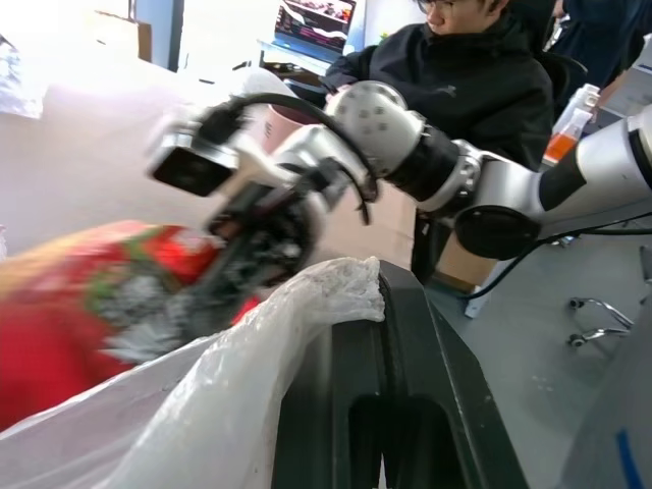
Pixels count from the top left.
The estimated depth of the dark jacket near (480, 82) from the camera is 91.0 centimetres.
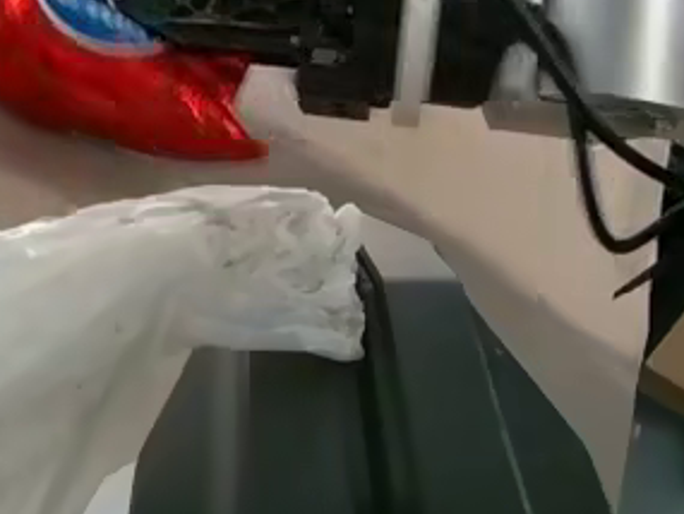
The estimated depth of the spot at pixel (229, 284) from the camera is 7.4 centimetres.
